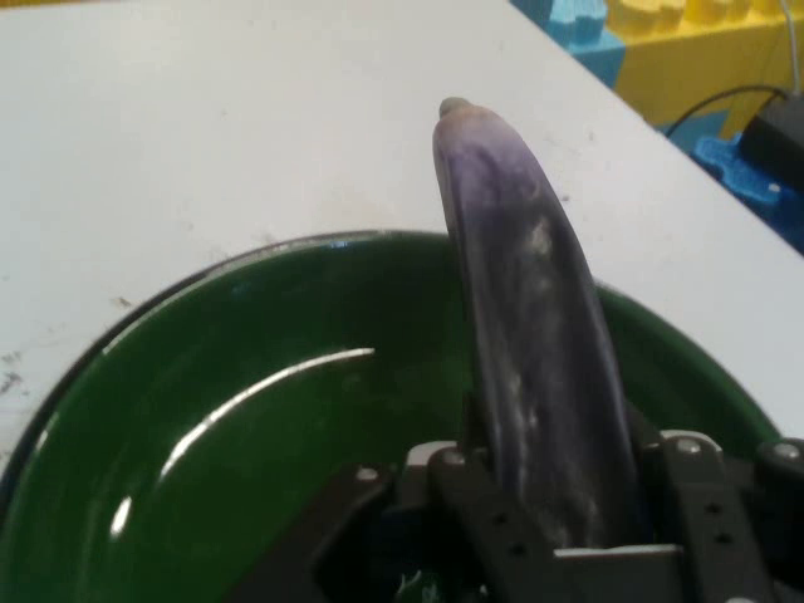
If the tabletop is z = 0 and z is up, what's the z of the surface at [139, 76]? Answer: Its height is 0.0 cm.
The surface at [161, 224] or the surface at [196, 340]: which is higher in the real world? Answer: The surface at [196, 340] is higher.
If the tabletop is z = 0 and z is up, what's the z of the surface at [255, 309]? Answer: It's 2.2 cm up.
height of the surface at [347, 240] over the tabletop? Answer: It's 3.4 cm up.
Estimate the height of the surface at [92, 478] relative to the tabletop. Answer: It's 1.6 cm up.
